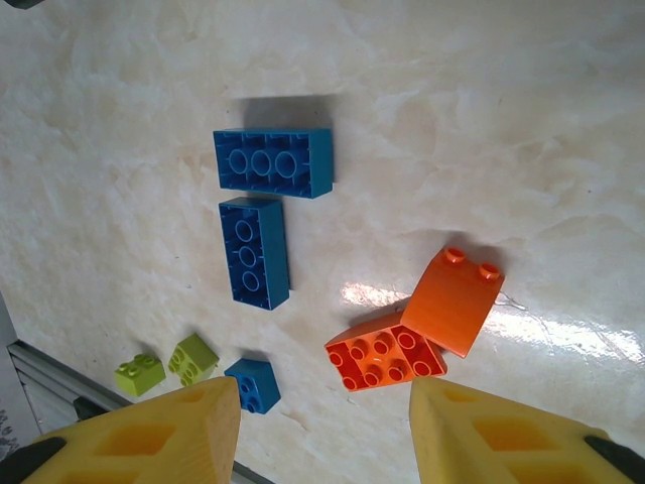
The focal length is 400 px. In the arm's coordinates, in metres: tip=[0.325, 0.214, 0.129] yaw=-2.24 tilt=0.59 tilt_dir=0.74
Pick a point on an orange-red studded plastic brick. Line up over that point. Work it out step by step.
Orange-red studded plastic brick: pixel (456, 292)
Where the gripper would land: (457, 253)
Offset right in the picture ~ 0.004 m
Offset up in the picture ~ -0.013 m
Picture right, in the arm's axes = (cos(yaw), sin(yaw)) = (cos(-2.24), sin(-2.24)) = (-0.620, -0.784)
Picture up, in the arm's axes = (-sin(yaw), cos(yaw)) = (0.784, -0.620)
Move = offset right * picture right + offset up * picture up = 0.004 * (-0.620, -0.784) + (-0.013) * (0.784, -0.620) = (-0.013, 0.005) m
Target = tip + move = (0.325, 0.214) + (-0.013, 0.005) = (0.312, 0.219) m
Distance to move = sqrt((-0.013)**2 + 0.005**2) = 0.014 m
Lined up before the move (within 0.02 m)? 0.014 < 0.02, so yes
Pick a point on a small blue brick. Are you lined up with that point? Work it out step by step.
Small blue brick: pixel (280, 161)
Where the gripper would land: (457, 253)
Offset right in the picture ~ -0.089 m
Offset up in the picture ~ 0.035 m
Picture right, in the arm's axes = (cos(yaw), sin(yaw)) = (cos(-2.24), sin(-2.24)) = (-0.620, -0.784)
Picture up, in the arm's axes = (-sin(yaw), cos(yaw)) = (0.784, -0.620)
Move = offset right * picture right + offset up * picture up = -0.089 * (-0.620, -0.784) + 0.035 * (0.784, -0.620) = (0.083, 0.048) m
Target = tip + move = (0.325, 0.214) + (0.083, 0.048) = (0.408, 0.262) m
Distance to move = sqrt(0.083**2 + 0.048**2) = 0.096 m
Lined up (within 0.02 m)? 0.096 >= 0.02, so no
